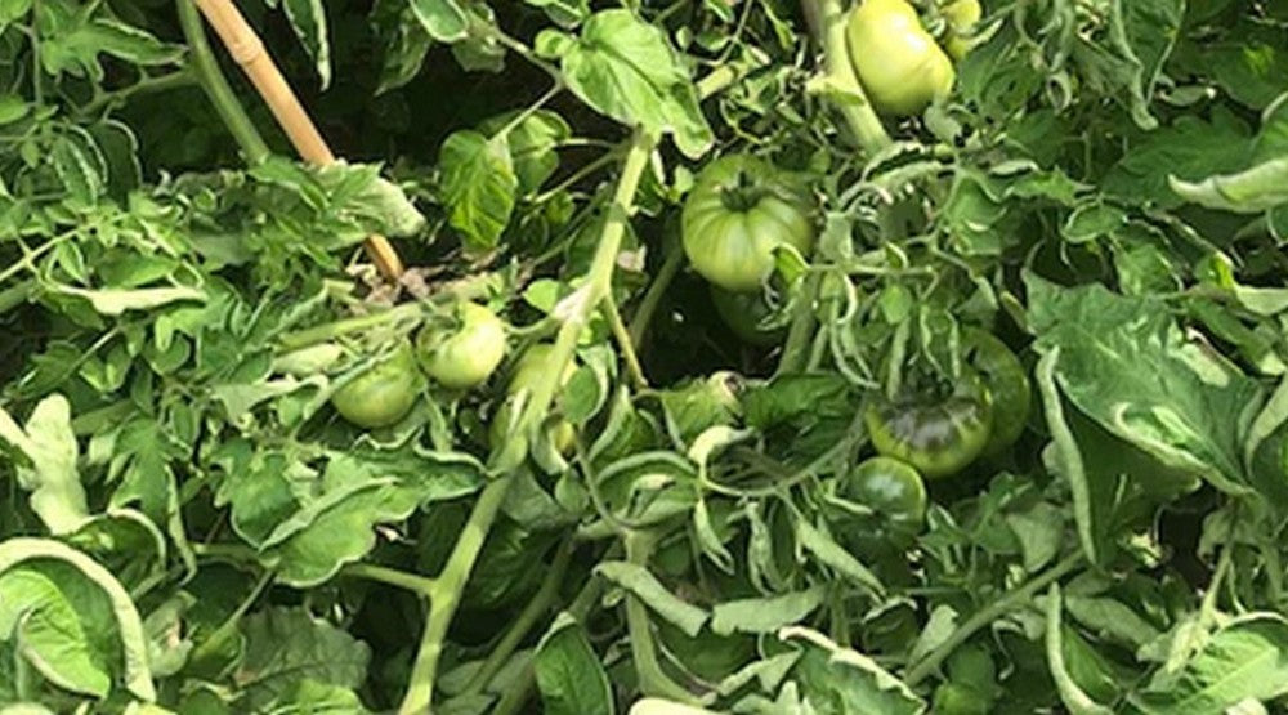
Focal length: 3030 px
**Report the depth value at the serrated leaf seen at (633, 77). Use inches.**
63.9 inches.

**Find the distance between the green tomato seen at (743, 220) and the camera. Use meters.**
1.693 meters.

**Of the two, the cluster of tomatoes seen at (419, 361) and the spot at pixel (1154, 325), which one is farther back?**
The cluster of tomatoes seen at (419, 361).

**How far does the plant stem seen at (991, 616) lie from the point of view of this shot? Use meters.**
1.461 meters.

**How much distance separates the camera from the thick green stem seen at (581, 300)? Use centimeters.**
165.9 centimeters.

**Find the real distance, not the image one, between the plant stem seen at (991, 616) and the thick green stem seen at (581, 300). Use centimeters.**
32.3 centimeters.

